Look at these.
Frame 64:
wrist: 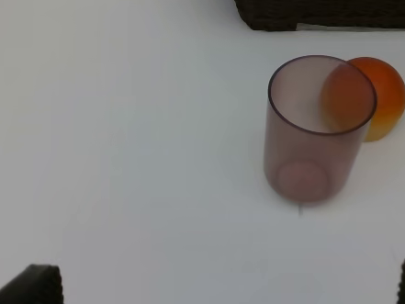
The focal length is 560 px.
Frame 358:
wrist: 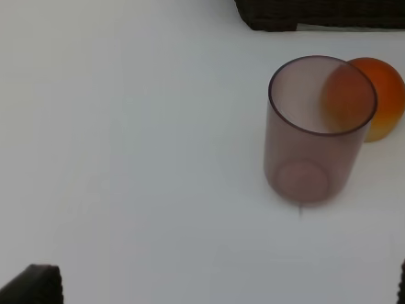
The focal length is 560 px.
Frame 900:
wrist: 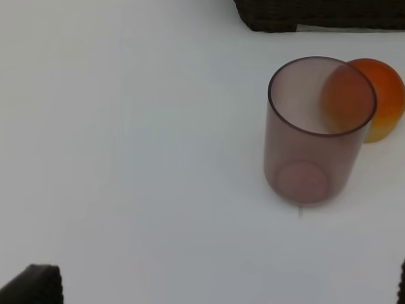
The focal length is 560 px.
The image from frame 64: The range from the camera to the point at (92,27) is 21.3 inches.
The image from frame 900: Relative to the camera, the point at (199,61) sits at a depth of 20.3 inches.
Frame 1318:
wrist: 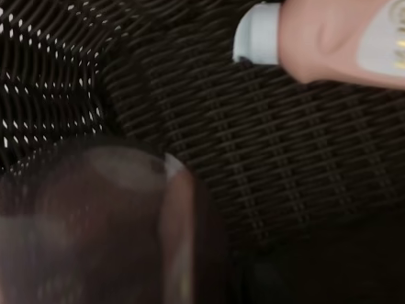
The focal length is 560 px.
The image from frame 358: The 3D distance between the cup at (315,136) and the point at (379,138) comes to 5.5 inches.
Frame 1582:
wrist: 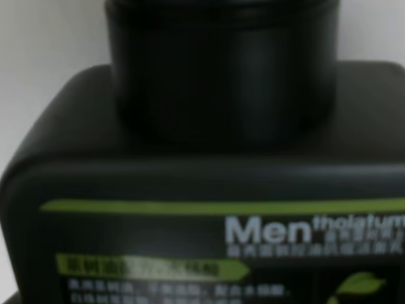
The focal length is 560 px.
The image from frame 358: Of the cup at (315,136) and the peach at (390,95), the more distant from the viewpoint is the peach.
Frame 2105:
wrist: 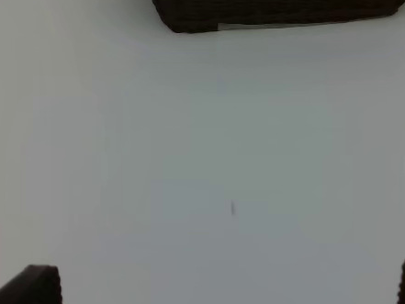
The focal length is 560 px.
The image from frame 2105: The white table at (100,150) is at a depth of 18.2 inches.
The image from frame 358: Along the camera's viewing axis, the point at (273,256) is 16.0 inches out.
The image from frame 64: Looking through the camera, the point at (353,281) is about 15.5 inches away.
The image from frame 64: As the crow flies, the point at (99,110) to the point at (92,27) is 4.1 inches.
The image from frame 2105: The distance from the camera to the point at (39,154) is 18.1 inches.
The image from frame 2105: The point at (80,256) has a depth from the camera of 16.3 inches.
